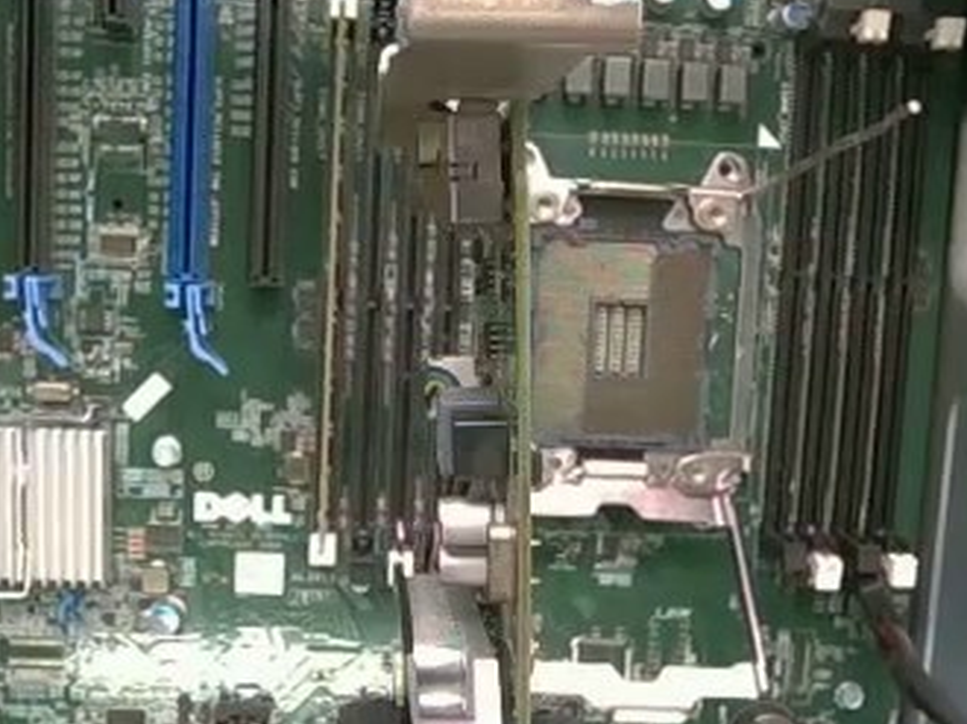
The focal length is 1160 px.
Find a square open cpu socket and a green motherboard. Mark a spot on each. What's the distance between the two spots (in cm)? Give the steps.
Square open cpu socket: pixel (619, 338), depth ≈ 31.5 cm
Green motherboard: pixel (212, 649), depth ≈ 31.8 cm
Gap across the image ≈ 14.1 cm
Depth gap = 31.8 - 31.5 = 0.3 cm
Total distance = sqrt(gap across the image^2 + depth gap^2) = sqrt(14.1^2 + 0.3^2) = 14.1 cm
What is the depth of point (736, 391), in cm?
31.9
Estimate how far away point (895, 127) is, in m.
0.312
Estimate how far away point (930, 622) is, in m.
0.324
